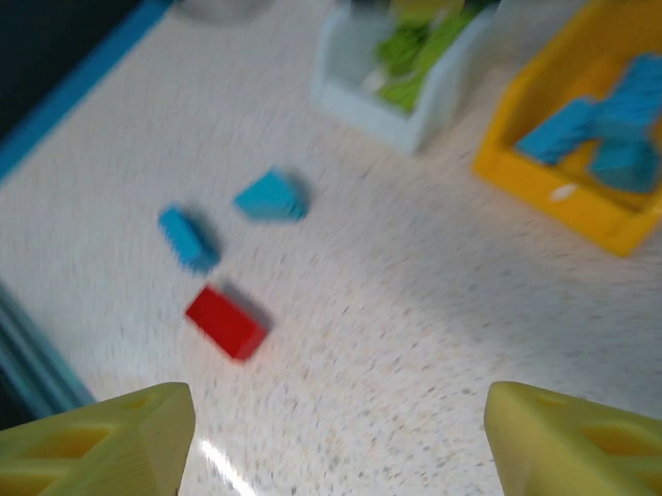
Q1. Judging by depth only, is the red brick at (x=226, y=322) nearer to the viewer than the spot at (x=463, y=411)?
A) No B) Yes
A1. A) No

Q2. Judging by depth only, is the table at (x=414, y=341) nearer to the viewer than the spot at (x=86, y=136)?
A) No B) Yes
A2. B) Yes

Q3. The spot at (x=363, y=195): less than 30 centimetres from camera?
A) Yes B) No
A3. B) No

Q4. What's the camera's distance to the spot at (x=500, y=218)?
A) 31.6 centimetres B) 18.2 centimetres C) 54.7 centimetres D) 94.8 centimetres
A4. A) 31.6 centimetres

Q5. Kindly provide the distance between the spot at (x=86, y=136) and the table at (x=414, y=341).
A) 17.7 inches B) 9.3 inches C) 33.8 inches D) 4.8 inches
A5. A) 17.7 inches

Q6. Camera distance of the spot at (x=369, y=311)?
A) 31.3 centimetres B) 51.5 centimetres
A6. A) 31.3 centimetres

